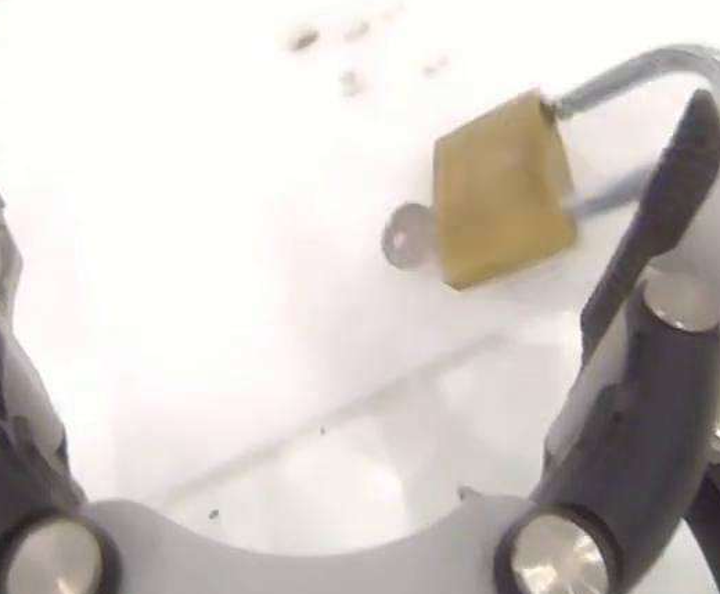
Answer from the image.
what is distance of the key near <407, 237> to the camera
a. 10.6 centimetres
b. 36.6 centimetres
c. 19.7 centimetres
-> c
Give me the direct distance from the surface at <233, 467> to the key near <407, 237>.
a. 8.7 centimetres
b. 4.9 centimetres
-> a
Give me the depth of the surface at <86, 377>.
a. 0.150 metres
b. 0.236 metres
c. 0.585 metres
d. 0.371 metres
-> b
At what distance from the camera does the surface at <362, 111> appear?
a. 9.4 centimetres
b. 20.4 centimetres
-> b
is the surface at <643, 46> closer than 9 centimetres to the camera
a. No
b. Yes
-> a
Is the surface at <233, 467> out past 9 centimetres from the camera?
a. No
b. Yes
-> b
